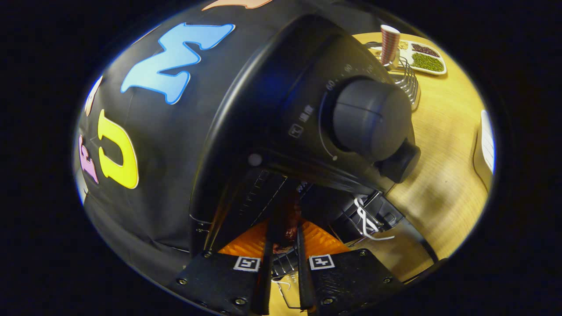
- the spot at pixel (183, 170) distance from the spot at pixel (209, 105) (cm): 25
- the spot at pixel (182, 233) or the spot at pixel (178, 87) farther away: spot at pixel (182, 233)
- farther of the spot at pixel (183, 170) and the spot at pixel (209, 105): spot at pixel (183, 170)
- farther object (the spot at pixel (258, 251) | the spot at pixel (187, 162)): spot at pixel (187, 162)
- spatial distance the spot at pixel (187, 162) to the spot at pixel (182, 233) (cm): 38
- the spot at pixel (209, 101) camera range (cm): 30
